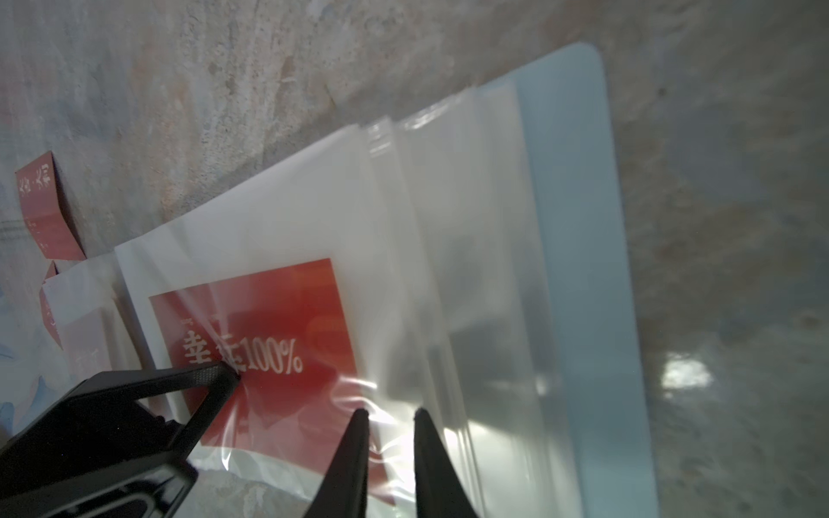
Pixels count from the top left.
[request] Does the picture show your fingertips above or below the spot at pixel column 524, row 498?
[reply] Above.
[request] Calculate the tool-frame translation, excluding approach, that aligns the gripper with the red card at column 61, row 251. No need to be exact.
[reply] Left 35cm and down 4cm.
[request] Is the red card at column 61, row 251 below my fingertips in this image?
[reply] No.
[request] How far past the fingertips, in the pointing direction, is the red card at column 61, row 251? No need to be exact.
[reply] 21cm.
